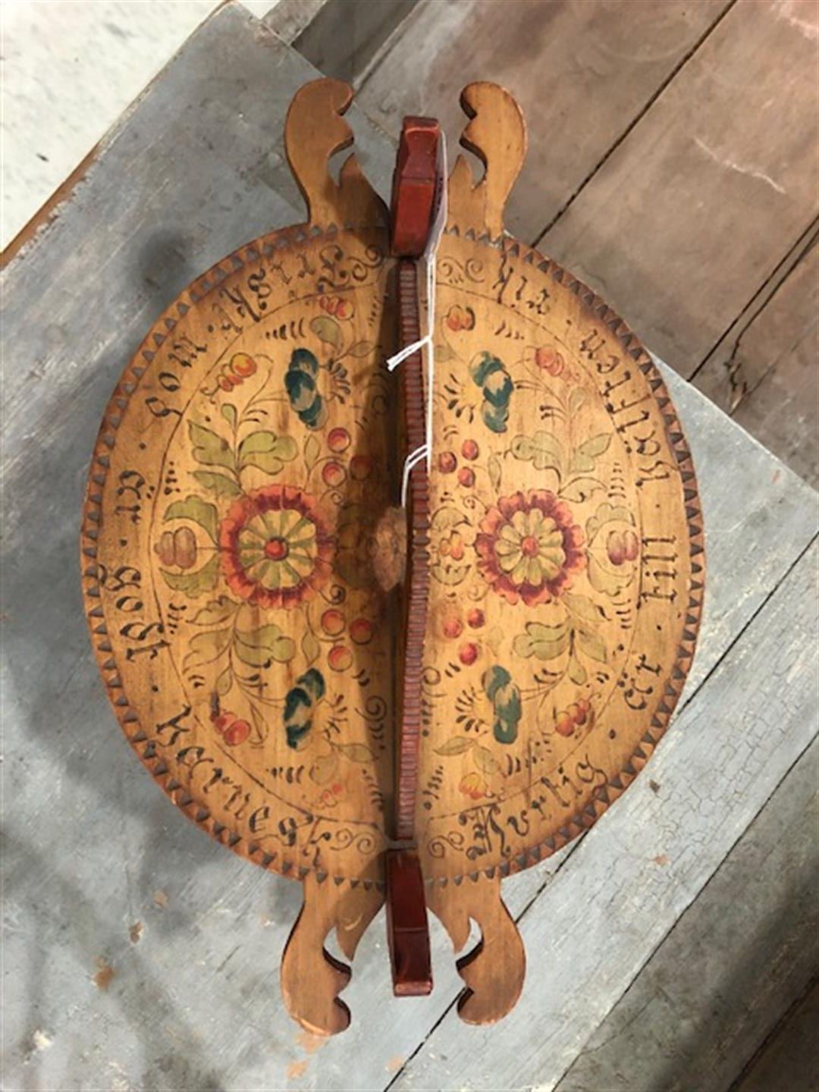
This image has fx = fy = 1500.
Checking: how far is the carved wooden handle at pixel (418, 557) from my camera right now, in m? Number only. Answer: 0.568
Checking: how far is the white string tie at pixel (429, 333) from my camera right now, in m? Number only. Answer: 0.610
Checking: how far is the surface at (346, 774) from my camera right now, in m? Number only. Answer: 0.610
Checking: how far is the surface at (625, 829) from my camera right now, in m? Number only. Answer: 0.801
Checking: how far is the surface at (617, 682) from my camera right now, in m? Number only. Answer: 0.637
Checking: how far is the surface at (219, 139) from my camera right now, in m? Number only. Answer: 0.788
